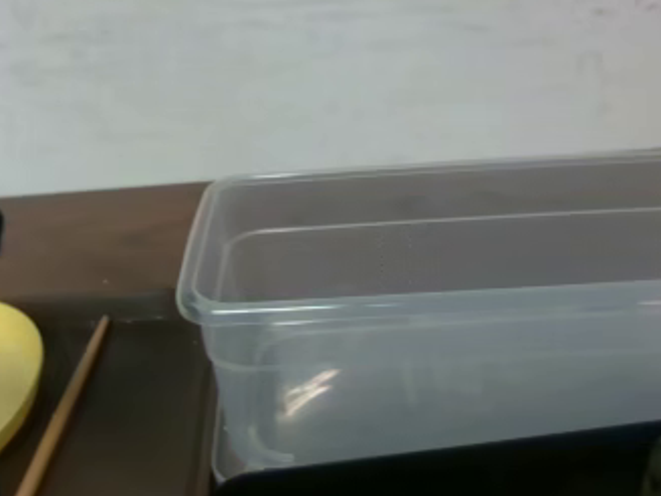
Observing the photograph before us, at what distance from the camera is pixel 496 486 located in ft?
0.880

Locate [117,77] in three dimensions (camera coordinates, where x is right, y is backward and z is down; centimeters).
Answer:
(-18.4, -56.1, -14.7)

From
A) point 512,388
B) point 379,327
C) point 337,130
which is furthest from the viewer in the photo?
point 337,130

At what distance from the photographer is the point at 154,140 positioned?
1.938 ft

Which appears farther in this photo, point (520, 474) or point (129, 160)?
point (129, 160)

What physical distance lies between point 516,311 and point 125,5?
0.432 m

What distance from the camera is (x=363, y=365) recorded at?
269 mm

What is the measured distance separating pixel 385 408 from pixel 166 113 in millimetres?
388

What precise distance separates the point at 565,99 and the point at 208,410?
0.438m

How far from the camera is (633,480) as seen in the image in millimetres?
277

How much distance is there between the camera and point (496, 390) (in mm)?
284

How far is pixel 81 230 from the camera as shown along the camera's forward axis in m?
0.538

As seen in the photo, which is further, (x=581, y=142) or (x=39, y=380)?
(x=581, y=142)

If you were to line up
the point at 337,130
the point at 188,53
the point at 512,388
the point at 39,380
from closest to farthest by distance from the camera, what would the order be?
the point at 512,388
the point at 39,380
the point at 188,53
the point at 337,130

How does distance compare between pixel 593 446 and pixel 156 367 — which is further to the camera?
pixel 156 367

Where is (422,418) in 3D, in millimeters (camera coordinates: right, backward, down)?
(41, -293, 76)

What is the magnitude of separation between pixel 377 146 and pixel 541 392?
36.1cm

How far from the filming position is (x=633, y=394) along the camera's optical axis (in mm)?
290

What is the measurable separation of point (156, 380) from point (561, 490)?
8.53 inches

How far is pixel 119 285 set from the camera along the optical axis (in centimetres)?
45.7

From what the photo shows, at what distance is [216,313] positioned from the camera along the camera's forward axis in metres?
0.248

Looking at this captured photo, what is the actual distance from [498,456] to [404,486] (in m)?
0.040

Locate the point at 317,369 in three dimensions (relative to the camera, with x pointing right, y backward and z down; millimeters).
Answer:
(-6, -269, 50)
